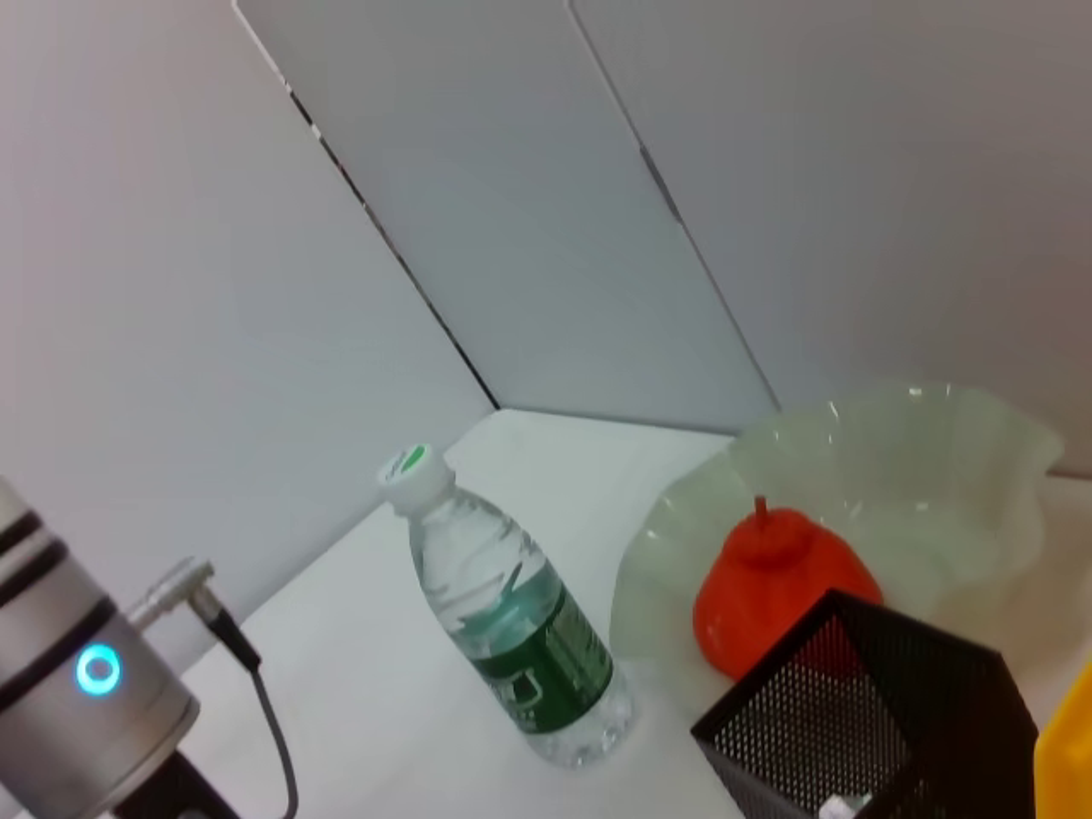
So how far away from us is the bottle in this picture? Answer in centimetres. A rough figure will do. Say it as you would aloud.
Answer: Forty-eight centimetres
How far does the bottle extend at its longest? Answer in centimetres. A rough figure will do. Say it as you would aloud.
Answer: Eighteen centimetres
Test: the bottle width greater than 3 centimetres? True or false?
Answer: True
